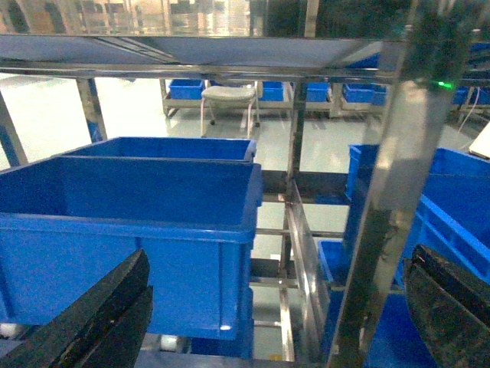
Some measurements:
is the blue box at pixel column 73, row 229 left of the jaws
Format: JSON
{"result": true}

Estimate the camera's range to the blue box at pixel column 73, row 229. I need it in centimeters. Format: JSON
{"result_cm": 35.2}

